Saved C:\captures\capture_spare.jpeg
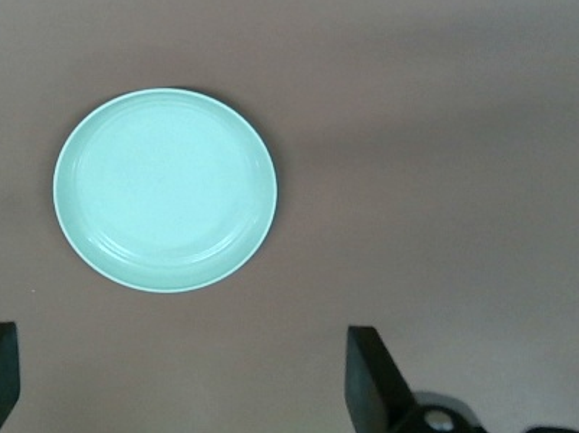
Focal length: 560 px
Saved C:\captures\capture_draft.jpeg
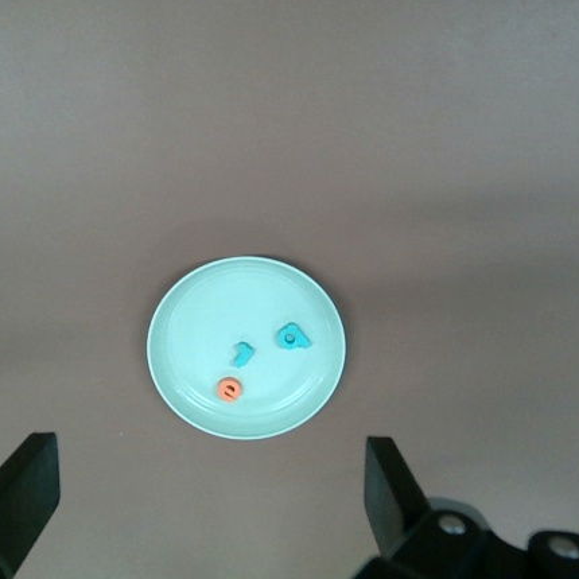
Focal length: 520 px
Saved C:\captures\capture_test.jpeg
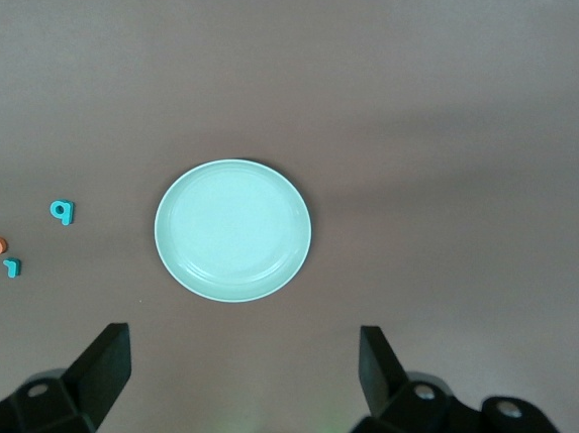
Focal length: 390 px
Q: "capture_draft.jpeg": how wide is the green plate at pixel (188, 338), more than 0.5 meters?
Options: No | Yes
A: No
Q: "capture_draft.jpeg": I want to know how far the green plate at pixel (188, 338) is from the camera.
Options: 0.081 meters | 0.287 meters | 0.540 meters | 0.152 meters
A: 0.540 meters
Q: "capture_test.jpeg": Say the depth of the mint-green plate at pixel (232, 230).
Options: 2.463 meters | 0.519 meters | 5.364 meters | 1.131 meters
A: 0.519 meters
